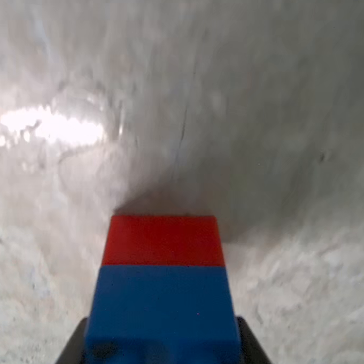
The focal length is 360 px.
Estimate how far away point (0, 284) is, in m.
0.129
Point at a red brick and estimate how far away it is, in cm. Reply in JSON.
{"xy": [162, 239], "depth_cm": 10.0}
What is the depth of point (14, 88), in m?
0.095
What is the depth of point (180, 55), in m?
0.090
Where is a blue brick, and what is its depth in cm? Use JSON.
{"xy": [162, 293], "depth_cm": 8.2}
